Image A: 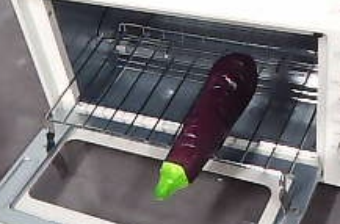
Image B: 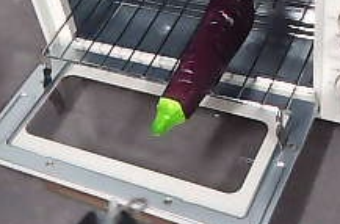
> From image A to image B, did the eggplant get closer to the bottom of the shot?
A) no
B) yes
A)
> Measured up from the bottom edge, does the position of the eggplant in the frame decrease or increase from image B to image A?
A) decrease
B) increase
A)
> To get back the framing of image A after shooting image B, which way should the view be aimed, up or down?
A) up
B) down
A)
